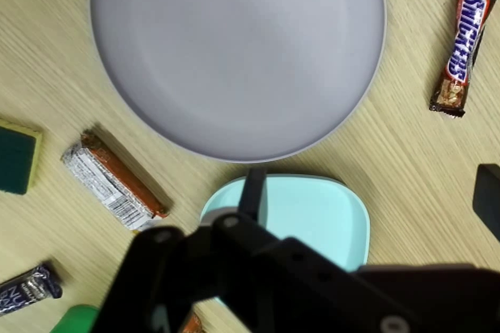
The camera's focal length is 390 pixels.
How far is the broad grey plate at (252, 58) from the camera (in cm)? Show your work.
True size ≈ 26.1 cm
Edge pixels: (100, 57), (380, 57)
Apparent size = 380 - 100 = 280 px
Distance from the camera = focal length × true size / apparent size = 390 × 26.1 / 280 = 36.4 cm
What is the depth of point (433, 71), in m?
0.391
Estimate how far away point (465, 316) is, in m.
0.079
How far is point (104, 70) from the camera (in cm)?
35.7
